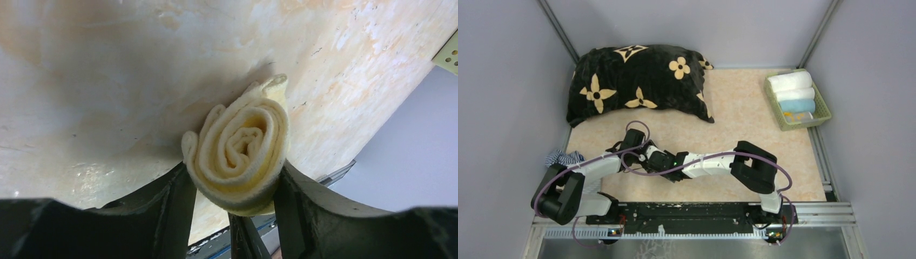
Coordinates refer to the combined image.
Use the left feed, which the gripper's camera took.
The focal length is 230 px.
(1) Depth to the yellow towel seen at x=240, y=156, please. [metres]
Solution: 0.115 m.
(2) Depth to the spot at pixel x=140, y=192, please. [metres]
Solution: 0.086 m.
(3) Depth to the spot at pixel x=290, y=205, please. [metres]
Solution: 0.103 m.
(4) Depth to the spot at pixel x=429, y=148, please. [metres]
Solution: 0.635 m.
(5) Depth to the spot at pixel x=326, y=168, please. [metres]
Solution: 0.491 m.
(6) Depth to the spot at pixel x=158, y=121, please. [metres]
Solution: 0.111 m.
